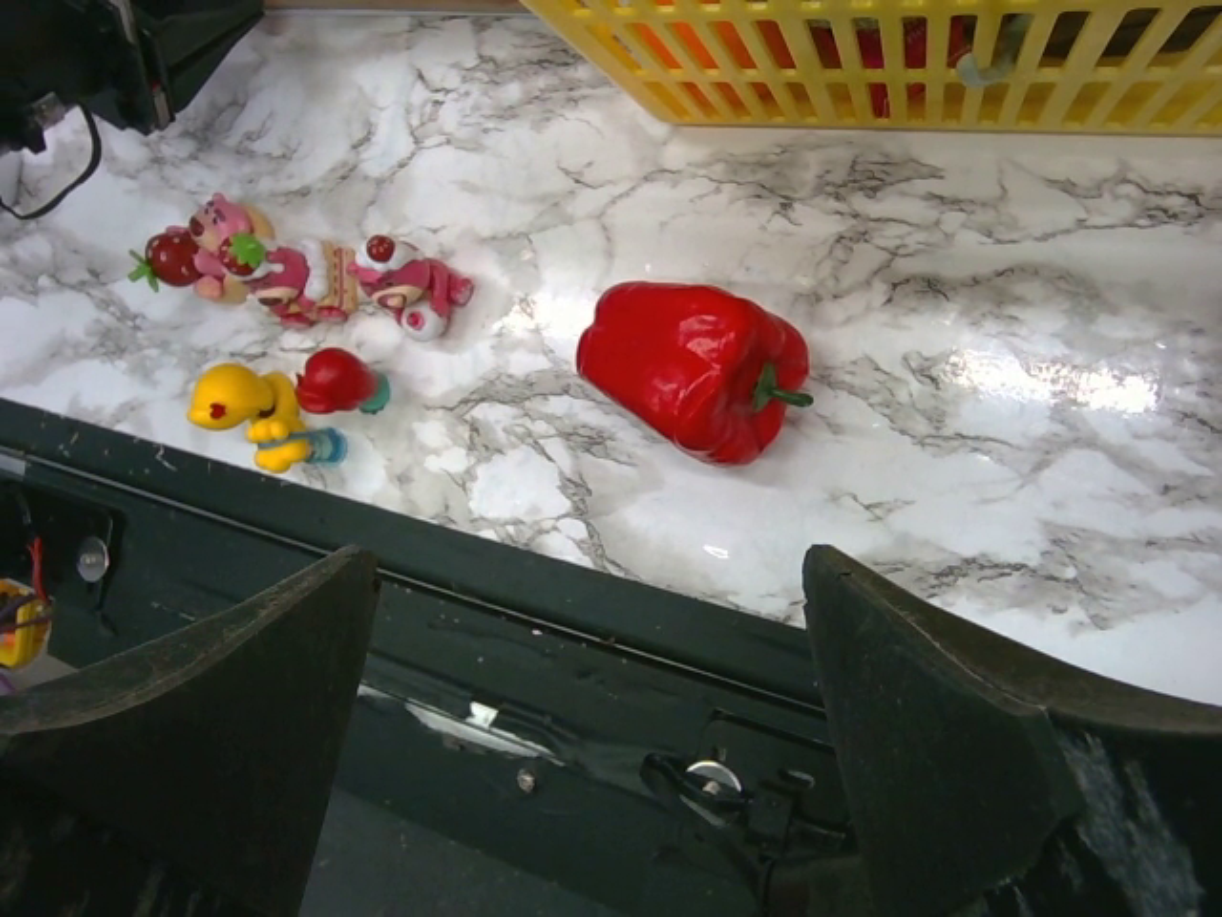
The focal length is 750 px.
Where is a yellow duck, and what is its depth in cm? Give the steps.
Pixel: (231, 396)
Opposite edges: (202, 374), (313, 448)
Span in the image = sqrt((313 - 202)^2 + (448 - 374)^2) = 133 px
True span: about 7.5 cm
Distance = focal length * true span / span in the image = 750 * 7.5 / 133 = 42.3 cm
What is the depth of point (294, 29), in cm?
45.4
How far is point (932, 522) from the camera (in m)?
0.319
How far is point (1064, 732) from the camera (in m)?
0.062
